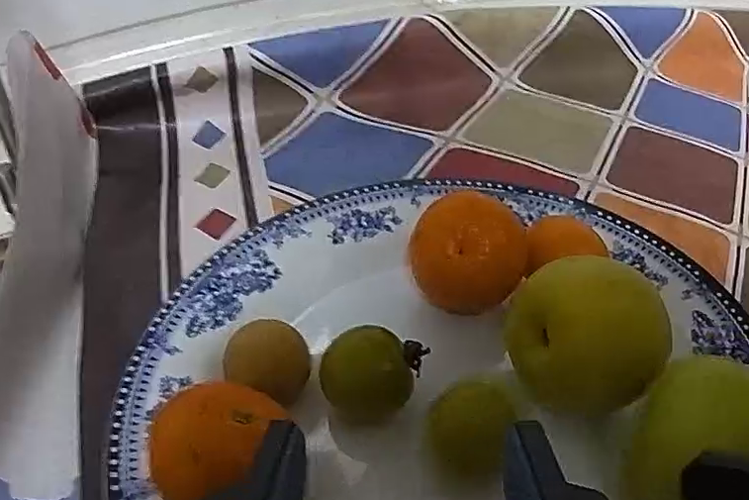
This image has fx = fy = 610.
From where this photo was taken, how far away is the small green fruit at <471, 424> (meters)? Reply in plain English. The small green fruit at <471, 424> has a depth from the camera of 0.163 m.
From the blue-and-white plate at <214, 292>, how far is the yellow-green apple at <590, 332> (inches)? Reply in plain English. The distance separating the blue-and-white plate at <214, 292> and the yellow-green apple at <590, 332> is roughly 5.2 in.
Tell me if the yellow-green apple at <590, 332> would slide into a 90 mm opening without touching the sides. yes
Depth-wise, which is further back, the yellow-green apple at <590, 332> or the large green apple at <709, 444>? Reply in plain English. Of the pair the yellow-green apple at <590, 332> and the large green apple at <709, 444>, the one farther out is the yellow-green apple.
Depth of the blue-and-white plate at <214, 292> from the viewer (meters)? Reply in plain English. The blue-and-white plate at <214, 292> sits 0.213 m from the camera.
